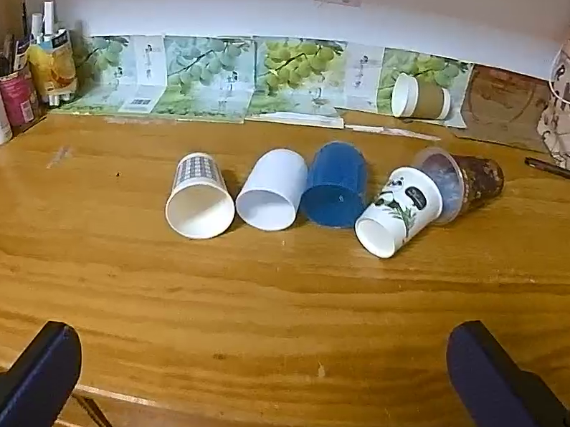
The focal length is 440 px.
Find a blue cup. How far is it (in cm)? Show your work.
Position in the image: (335, 178)
Edge pixels: (307, 177), (364, 191)
Size in pixels = sqrt((364 - 307)^2 + (191 - 177)^2) = 59 px
Actual size ≈ 6.6 cm
Depth = focal length * actual size / size in pixels = 440 * 6.6 / 59 = 49.2 cm
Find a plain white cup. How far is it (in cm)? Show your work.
Position in the image: (272, 194)
Edge pixels: (256, 227), (294, 152)
Size in pixels = sqrt((294 - 256)^2 + (227 - 152)^2) = 84 px
Actual size ≈ 9.8 cm
Depth = focal length * actual size / size in pixels = 440 * 9.8 / 84 = 51.3 cm
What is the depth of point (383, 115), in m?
0.702
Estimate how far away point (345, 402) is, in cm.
34.0
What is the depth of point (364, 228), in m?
0.460
